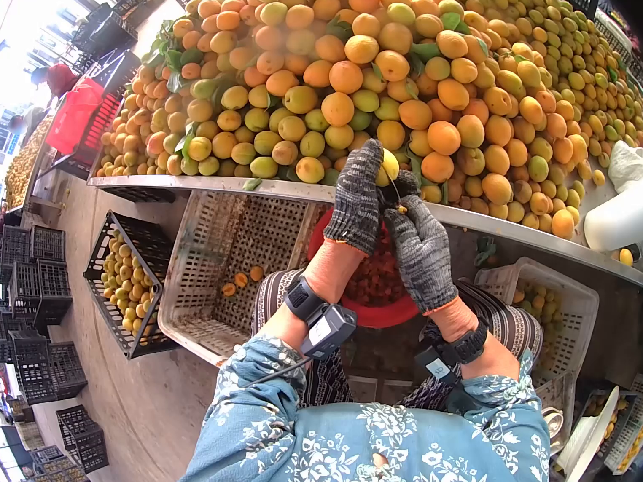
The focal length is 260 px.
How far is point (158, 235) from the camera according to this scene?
3.127 feet

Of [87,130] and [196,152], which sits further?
[87,130]

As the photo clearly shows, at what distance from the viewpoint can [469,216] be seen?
0.336 m

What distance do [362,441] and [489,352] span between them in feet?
0.587

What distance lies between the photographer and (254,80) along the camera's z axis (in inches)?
15.11

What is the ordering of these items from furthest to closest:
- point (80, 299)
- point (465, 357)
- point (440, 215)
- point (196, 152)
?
point (80, 299) > point (196, 152) > point (440, 215) > point (465, 357)

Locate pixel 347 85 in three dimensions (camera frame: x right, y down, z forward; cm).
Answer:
(4.1, -22.9, 33.0)

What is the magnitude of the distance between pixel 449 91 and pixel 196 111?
0.438 metres

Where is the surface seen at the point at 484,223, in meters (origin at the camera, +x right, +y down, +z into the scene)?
(0.242, -0.029, 0.329)

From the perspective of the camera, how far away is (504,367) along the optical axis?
9.20 inches

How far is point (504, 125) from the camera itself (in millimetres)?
316

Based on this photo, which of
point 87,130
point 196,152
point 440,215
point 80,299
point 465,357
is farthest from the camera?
point 80,299

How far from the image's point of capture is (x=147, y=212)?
1043 millimetres

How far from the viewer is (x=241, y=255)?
34.76 inches

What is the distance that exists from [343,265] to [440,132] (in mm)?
231

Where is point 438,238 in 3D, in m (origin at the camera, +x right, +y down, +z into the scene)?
(0.125, -0.004, 0.257)

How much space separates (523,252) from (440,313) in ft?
2.187

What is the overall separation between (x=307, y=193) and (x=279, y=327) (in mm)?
205

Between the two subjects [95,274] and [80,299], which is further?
[80,299]

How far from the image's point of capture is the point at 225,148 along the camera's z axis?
1.419 feet

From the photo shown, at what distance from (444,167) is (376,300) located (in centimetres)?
42.6

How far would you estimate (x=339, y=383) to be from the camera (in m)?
0.376

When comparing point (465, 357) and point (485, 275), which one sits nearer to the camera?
point (465, 357)
